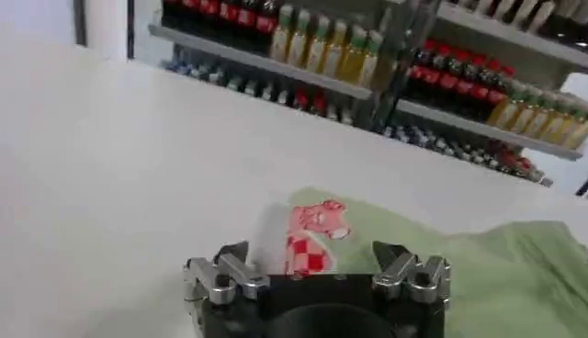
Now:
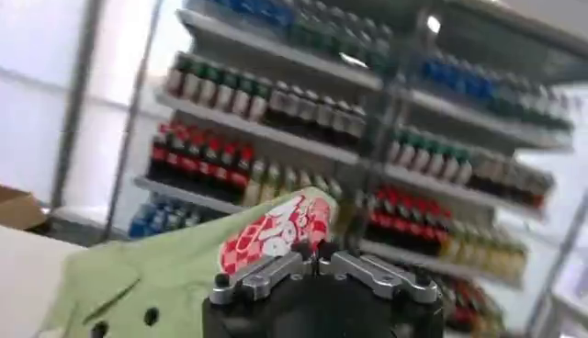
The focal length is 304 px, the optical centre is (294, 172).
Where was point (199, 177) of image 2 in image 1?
[220, 23]
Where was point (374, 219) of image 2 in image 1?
[417, 73]
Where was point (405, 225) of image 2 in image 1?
[454, 82]
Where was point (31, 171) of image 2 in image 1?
[53, 35]
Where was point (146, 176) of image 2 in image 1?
[162, 22]
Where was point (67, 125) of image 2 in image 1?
out of view
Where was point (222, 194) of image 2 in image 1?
[247, 43]
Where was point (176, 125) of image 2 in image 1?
out of view
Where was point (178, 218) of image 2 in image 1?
[201, 72]
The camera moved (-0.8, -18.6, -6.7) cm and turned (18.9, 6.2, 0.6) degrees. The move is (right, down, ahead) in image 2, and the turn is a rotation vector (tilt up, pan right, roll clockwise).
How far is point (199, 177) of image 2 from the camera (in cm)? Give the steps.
Same point in image 1: (220, 23)
Lens distortion: small
Corrected for the turn = (220, 23) rotated by (-18.9, -6.2, -0.6) degrees = (192, 132)
Parallax in y = 132 - 177 = -45 px
Pixels from centre = 132 - 172 = -40 px
Depth = (focal length · move down - pixels from centre · move ahead) / parallax = (304 · (-18.6) - (-40) · (-6.7)) / (-45) = (-5654.4 - 268) / (-45) = -5922.4 / (-45) = 131.6 cm
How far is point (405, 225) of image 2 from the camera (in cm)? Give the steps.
Same point in image 1: (454, 82)
Lens distortion: small
Corrected for the turn = (454, 82) rotated by (-18.9, -6.2, -0.6) degrees = (408, 185)
Parallax in y = 185 - 225 = -40 px
Pixels from centre = 185 - 172 = 13 px
Depth = (focal length · move down - pixels from centre · move ahead) / parallax = (304 · (-18.6) - 13 · (-6.7)) / (-40) = (-5654.4 - (-87.1)) / (-40) = -5567.3 / (-40) = 139.2 cm
